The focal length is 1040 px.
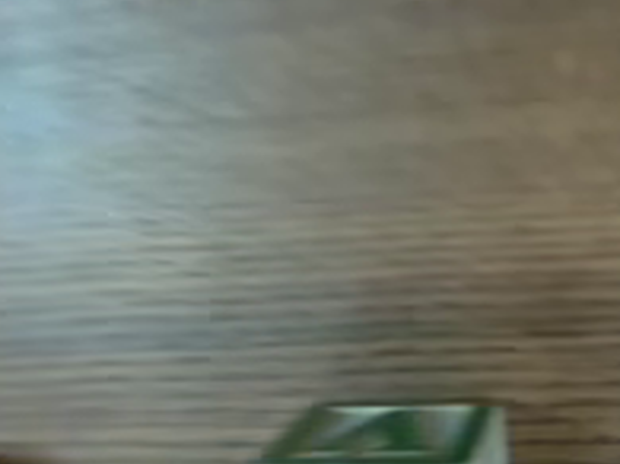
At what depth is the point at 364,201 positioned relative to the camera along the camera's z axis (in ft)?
0.527

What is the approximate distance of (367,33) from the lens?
0.157m

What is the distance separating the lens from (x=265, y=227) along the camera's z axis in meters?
0.166

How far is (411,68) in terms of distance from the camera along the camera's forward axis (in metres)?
0.156

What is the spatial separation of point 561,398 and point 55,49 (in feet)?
0.325

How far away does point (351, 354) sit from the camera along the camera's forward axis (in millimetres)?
164

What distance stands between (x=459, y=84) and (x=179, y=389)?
0.068 m

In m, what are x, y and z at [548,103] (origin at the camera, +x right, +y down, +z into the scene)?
(0.036, -0.019, 0.150)

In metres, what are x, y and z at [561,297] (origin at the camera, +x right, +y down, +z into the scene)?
(0.038, 0.010, 0.153)

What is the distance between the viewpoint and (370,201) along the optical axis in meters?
0.160

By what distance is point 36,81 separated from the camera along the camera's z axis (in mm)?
176

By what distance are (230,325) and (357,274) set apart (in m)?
0.023

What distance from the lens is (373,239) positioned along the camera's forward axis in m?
0.161

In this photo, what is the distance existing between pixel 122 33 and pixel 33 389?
0.063 m

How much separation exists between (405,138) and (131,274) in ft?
0.169

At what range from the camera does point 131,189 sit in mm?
173

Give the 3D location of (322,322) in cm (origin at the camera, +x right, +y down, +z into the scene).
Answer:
(0.3, 1.4, 16.5)
